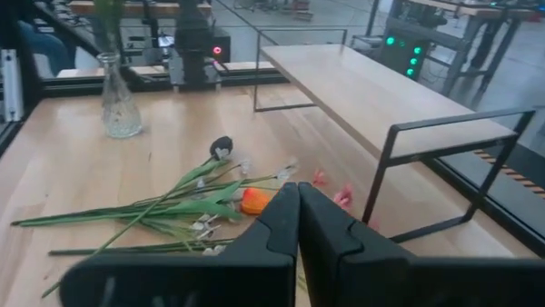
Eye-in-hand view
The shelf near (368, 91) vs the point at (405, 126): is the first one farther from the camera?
yes
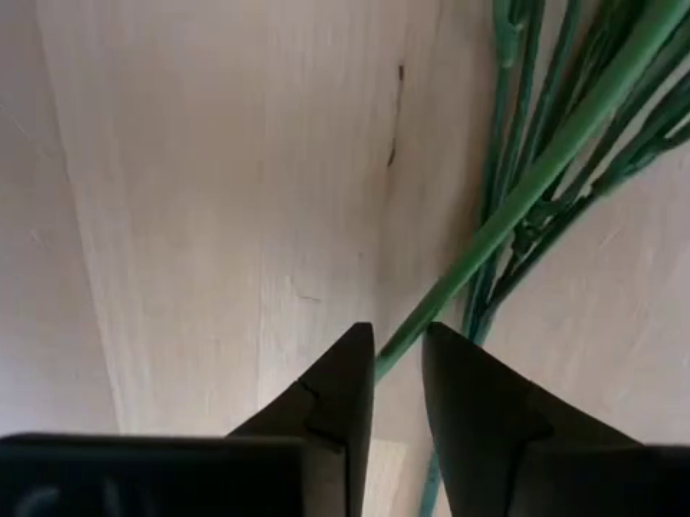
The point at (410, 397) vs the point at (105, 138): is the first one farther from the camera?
yes
